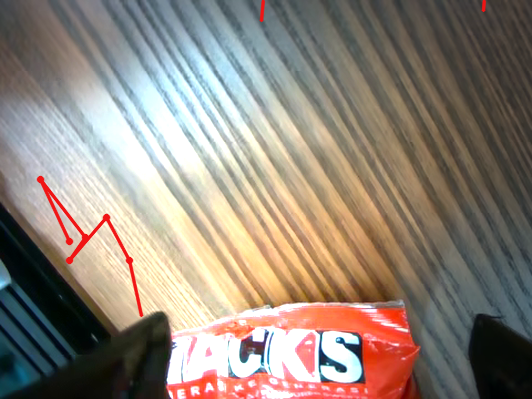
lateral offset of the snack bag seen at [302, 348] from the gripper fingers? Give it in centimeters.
left: 0.6 cm
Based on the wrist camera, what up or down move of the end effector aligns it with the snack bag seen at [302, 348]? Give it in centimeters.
down: 2.4 cm
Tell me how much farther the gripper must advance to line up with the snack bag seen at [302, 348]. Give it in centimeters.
1.6 cm
